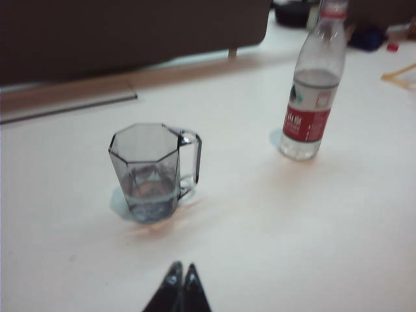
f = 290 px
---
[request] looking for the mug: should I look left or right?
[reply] Left.
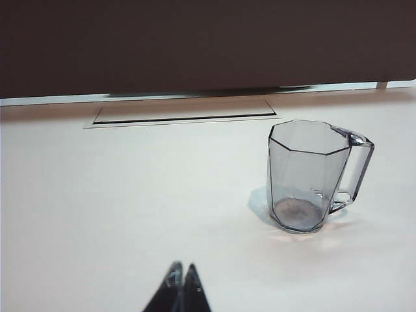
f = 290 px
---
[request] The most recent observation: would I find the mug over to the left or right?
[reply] Right.
